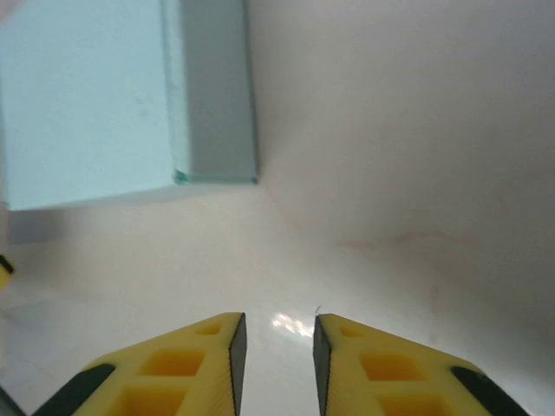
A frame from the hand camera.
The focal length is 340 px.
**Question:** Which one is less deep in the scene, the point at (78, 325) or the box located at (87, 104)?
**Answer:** the box located at (87, 104)

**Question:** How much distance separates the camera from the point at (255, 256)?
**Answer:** 15.0cm

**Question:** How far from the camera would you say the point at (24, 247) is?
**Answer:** 28.2cm

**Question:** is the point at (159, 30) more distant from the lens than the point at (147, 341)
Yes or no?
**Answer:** yes

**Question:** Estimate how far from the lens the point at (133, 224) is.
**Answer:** 19.7cm

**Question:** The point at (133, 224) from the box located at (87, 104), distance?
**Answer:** 7.7cm

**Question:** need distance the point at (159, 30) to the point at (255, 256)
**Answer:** 9.4cm

